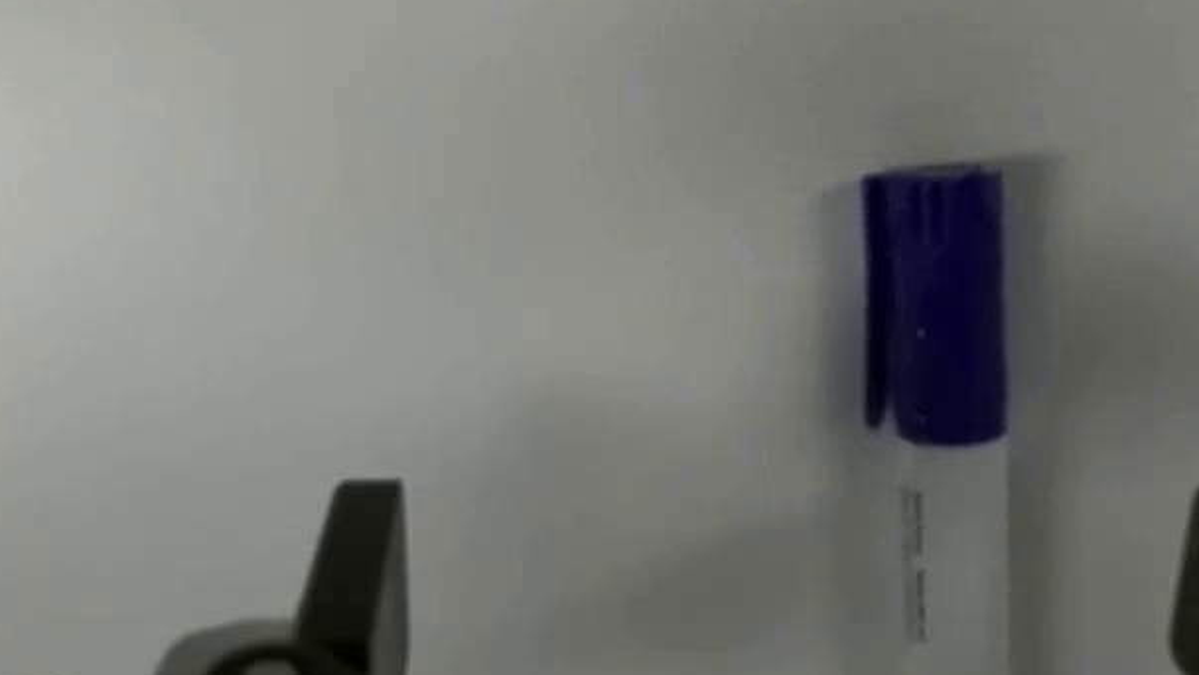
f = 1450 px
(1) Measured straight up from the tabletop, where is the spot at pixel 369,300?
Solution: Its height is 0.0 in.
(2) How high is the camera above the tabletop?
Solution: It's 8.5 in up.
